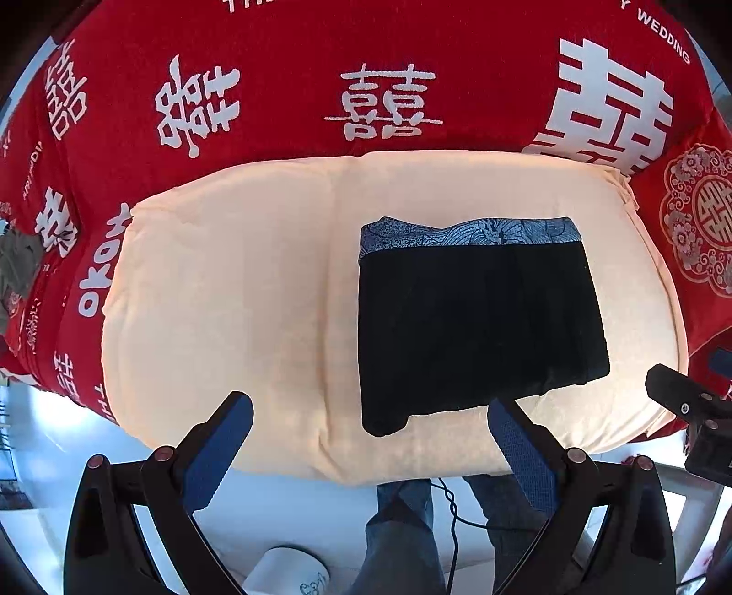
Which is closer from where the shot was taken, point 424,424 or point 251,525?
point 424,424

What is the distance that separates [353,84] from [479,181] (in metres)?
0.27

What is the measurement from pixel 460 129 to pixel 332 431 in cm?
52.6

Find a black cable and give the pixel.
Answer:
[452,504]

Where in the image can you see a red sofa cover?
[366,55]

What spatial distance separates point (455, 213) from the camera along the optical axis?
1.343 ft

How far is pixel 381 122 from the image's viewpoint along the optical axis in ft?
1.33

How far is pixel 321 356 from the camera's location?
36.8 cm

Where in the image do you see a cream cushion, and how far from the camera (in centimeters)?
(229, 298), 39.3 centimeters

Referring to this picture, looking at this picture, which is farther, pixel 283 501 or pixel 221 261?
pixel 283 501

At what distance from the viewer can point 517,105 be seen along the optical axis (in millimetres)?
333

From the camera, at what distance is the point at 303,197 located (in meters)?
0.45

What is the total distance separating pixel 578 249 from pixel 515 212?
15.6cm

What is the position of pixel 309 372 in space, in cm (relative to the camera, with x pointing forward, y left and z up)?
(36.3, 8.0, -8.1)

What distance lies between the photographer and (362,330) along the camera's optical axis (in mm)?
287

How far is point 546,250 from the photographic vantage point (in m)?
0.28

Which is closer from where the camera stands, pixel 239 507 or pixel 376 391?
pixel 376 391

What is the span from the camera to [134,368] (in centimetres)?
36.6

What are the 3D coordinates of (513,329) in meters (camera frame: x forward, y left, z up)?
(0.269, -0.152, -0.019)

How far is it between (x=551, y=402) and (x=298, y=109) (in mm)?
605
